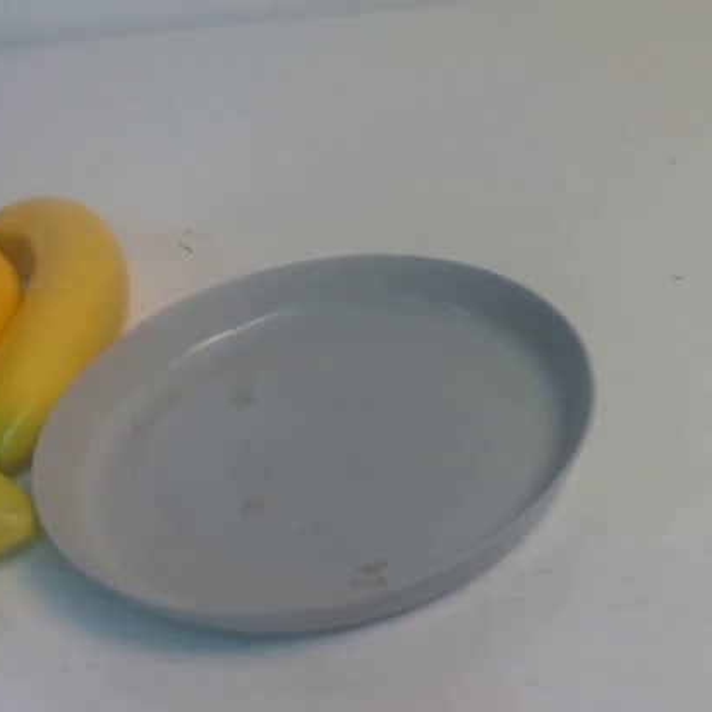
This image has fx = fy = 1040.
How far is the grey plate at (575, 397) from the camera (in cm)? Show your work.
Physical size ≈ 18.8 cm
Edge pixels: (45, 526), (589, 367)
Apparent size = √((589 - 45)² + (526 - 367)²) = 567 px
Depth = focal length × physical size / apparent size = 1040 × 18.8 / 567 = 34.5 cm
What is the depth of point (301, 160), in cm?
54.9
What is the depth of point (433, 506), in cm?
33.2
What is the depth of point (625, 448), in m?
0.347
